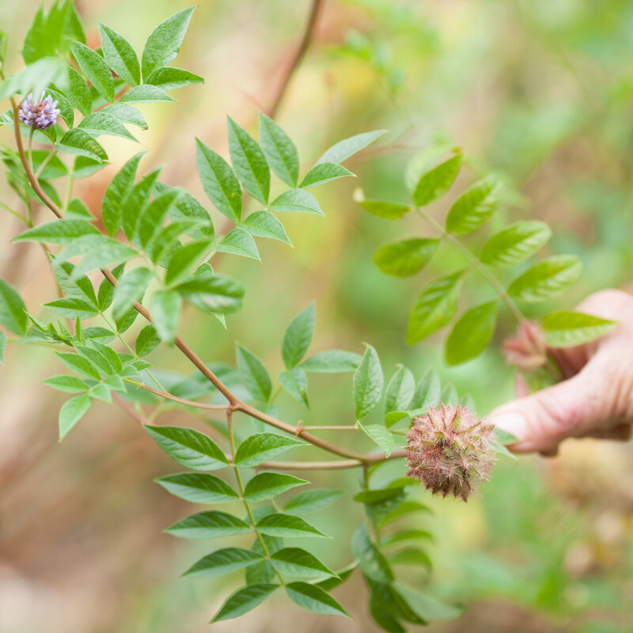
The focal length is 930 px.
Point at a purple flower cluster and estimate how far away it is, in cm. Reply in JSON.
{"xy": [39, 111], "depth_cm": 31.3}
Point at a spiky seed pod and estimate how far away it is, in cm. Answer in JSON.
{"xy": [450, 450], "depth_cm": 32.7}
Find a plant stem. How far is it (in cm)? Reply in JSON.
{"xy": [242, 491], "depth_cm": 34.1}
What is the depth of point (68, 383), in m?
0.31
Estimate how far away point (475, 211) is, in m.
0.41
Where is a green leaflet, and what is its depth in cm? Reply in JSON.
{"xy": [249, 162], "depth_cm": 35.1}
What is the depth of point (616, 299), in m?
0.44
